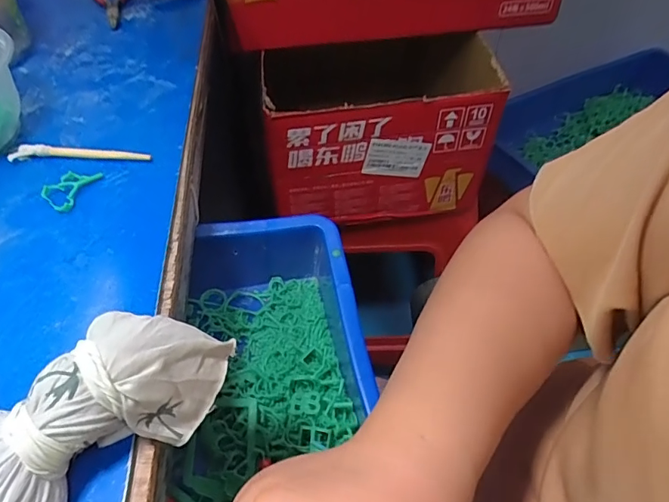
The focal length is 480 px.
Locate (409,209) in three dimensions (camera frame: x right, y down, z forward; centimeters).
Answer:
(9.8, -5.4, 66.7)

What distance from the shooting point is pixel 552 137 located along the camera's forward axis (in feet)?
3.01

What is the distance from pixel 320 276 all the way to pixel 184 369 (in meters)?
0.24

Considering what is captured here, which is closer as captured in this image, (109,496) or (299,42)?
(109,496)

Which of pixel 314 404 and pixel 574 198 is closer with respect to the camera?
pixel 574 198

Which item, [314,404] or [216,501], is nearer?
[216,501]

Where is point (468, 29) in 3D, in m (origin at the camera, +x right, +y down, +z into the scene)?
(0.166, -0.281, 0.649)

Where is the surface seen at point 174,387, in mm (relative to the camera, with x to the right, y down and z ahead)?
(-71, 61, 203)

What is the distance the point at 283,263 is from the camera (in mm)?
424

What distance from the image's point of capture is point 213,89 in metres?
0.71

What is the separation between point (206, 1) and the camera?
1.654 feet

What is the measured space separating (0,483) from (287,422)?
0.719 feet

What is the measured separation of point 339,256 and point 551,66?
739 mm

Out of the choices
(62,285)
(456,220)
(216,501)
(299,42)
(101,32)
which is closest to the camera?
(62,285)

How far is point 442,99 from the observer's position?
0.54 metres

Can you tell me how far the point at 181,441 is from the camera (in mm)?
210

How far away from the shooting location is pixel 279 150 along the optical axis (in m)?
0.57

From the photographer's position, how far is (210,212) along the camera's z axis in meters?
0.99

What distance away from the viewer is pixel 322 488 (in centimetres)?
16.8

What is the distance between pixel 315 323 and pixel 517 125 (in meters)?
0.66

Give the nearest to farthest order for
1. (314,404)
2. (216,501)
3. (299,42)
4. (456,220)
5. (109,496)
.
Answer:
(109,496)
(216,501)
(314,404)
(299,42)
(456,220)

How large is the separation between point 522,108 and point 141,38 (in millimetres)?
680

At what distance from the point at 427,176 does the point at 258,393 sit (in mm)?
375
